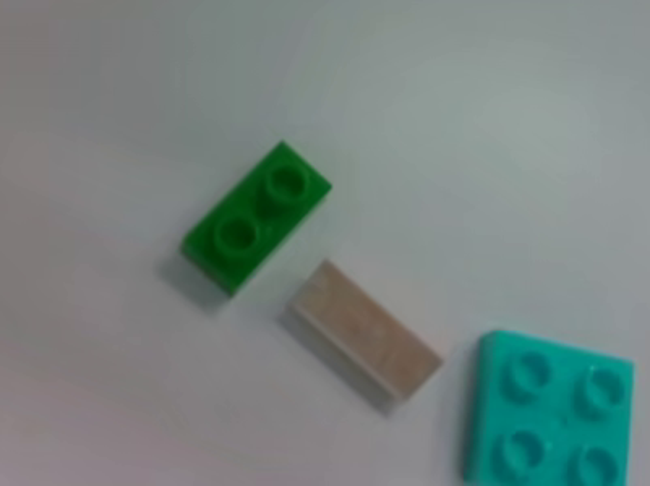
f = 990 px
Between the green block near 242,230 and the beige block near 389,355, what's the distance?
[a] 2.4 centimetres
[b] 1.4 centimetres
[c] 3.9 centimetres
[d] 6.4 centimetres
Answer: c
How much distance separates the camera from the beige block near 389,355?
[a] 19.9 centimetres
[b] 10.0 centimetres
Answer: a
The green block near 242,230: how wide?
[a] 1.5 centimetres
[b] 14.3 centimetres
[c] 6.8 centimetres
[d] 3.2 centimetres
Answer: a
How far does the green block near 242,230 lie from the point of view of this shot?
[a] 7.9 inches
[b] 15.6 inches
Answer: a
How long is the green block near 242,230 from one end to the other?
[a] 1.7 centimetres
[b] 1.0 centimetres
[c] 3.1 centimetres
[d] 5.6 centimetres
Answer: c
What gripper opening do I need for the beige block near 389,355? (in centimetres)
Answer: 1.2 centimetres.
